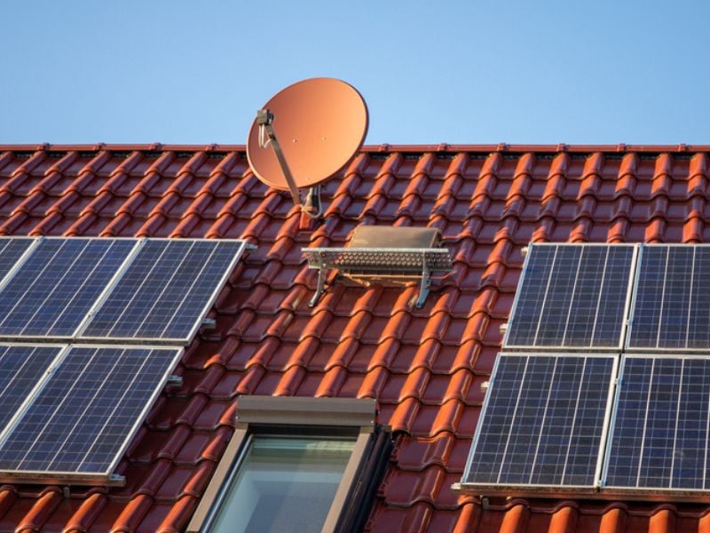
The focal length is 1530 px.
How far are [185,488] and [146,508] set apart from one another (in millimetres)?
350

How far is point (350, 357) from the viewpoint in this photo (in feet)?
45.7

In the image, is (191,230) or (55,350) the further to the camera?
(191,230)

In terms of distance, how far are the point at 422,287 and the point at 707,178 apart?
3760 mm

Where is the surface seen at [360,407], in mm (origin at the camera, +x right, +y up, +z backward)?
(47, -1149, -12475)

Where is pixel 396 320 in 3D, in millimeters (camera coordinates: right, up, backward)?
(389, -506, -14370)

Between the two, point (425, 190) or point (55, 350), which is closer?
point (55, 350)

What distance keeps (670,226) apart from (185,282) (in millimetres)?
4907

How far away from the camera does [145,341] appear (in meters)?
14.0

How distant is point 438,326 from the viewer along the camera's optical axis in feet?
46.2

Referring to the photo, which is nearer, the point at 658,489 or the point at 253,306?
the point at 658,489

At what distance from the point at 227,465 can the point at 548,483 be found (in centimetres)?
259

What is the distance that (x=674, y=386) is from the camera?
1220 centimetres

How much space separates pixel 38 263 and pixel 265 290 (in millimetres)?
2375

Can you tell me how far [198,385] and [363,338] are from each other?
161cm

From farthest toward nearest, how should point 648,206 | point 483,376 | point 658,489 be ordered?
point 648,206 > point 483,376 > point 658,489

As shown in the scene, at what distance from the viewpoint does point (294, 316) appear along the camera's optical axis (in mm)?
14740

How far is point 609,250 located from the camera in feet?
47.0

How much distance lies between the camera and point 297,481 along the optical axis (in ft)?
40.1

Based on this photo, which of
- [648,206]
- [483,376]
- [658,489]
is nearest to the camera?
[658,489]

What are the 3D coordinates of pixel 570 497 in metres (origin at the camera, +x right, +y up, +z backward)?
(1.64, -1.76, -11.57)

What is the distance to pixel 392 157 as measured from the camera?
59.6 feet

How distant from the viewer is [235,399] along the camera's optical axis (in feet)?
44.6
